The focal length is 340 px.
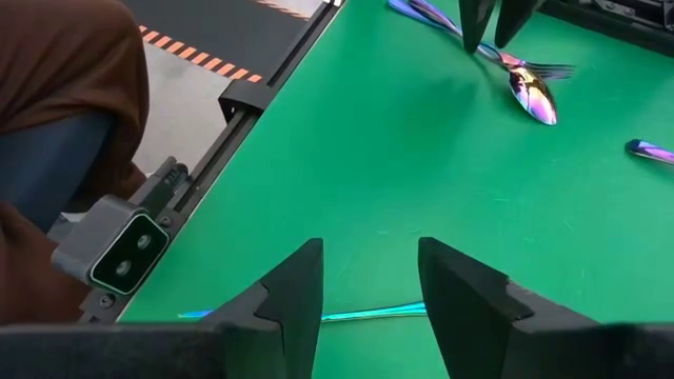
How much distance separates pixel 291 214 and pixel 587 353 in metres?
0.211

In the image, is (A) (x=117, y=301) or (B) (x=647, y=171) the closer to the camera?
(A) (x=117, y=301)

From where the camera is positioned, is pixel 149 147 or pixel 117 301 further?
pixel 149 147

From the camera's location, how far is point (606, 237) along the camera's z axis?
26.3 centimetres

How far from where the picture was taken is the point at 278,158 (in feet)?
0.864

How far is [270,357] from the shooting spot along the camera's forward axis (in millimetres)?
51

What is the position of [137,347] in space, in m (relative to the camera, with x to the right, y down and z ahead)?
(-0.021, 0.016, 0.036)

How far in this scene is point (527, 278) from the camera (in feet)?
0.791

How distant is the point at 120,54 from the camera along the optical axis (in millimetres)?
671

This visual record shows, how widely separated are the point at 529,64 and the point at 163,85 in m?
1.482

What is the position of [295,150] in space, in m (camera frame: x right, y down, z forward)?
(-0.034, -0.033, 0.269)

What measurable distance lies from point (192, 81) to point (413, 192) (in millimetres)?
1469

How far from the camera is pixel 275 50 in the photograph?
1592 millimetres

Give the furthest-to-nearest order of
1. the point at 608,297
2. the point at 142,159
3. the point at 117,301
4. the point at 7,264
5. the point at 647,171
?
the point at 142,159, the point at 7,264, the point at 647,171, the point at 608,297, the point at 117,301

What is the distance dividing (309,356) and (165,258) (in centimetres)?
17.1

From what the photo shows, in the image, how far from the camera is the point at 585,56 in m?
0.359

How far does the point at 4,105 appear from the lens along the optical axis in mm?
535
